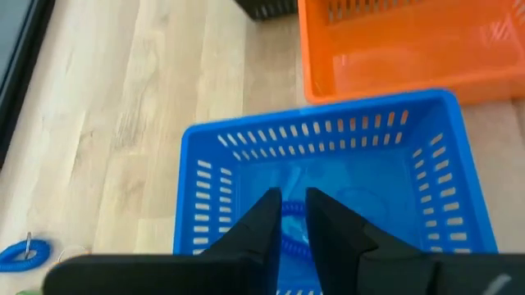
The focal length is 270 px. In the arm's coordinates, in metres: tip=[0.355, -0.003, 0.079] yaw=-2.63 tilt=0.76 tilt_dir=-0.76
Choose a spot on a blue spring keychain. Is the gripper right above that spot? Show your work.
Blue spring keychain: at (293, 208)
Going straight down, the gripper lands at: (313, 220)
Offset right in the image ~ -0.014 m
Offset up in the image ~ 0.008 m
Image right, in the arm's axes = (cos(yaw), sin(yaw)) = (cos(-2.63), sin(-2.63)) = (-0.872, -0.490)
Image up, in the arm's axes = (-sin(yaw), cos(yaw)) = (0.490, -0.872)
Move = offset right * image right + offset up * image up = -0.014 * (-0.872, -0.490) + 0.008 * (0.490, -0.872) = (0.016, 0.000) m
Target = tip + move = (0.355, -0.003) + (0.016, 0.000) = (0.371, -0.003) m
Length of the move = sqrt(0.016**2 + 0.000**2) = 0.016 m
Lined up (within 0.02 m)? 0.016 < 0.02, so yes
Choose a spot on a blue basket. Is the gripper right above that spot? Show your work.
Blue basket: at (201, 177)
Going straight down, the gripper lands at: (313, 220)
Offset right in the image ~ -0.066 m
Offset up in the image ~ 0.025 m
Image right, in the arm's axes = (cos(yaw), sin(yaw)) = (cos(-2.63), sin(-2.63)) = (-0.872, -0.490)
Image up, in the arm's axes = (-sin(yaw), cos(yaw)) = (0.490, -0.872)
Move = offset right * image right + offset up * image up = -0.066 * (-0.872, -0.490) + 0.025 * (0.490, -0.872) = (0.070, 0.011) m
Target = tip + move = (0.355, -0.003) + (0.070, 0.011) = (0.425, 0.008) m
Length of the move = sqrt(0.070**2 + 0.011**2) = 0.071 m
Lined up (within 0.02 m)? 0.071 >= 0.02, so no
